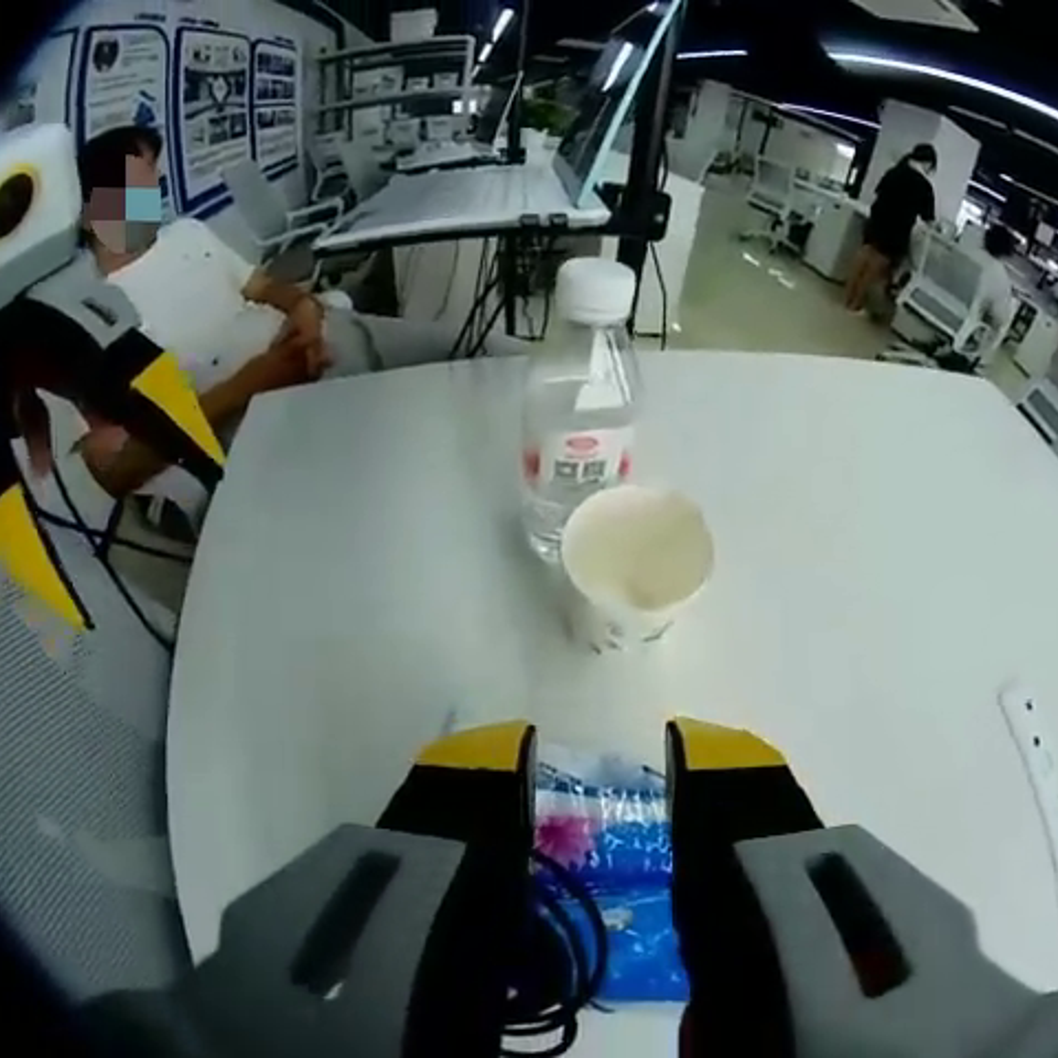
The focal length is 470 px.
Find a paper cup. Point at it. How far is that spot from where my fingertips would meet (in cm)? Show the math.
Where the fingertips would meet: at (626, 705), depth ≈ 12.8 cm
Paper cup: at (638, 545), depth ≈ 23.6 cm
Ahead = object depth - fingertip depth = 23.6 - 12.8 = 10.8 cm
Right of the fingertips ≈ 1.4 cm
Down from the fingertips ≈ -4.0 cm
Distance = √(ahead² + right² + down²) = √(10.8² + 1.4² + (-4.0)²) = 11.6 cm
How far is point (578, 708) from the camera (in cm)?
23.1
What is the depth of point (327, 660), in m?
0.228
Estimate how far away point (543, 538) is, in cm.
27.1
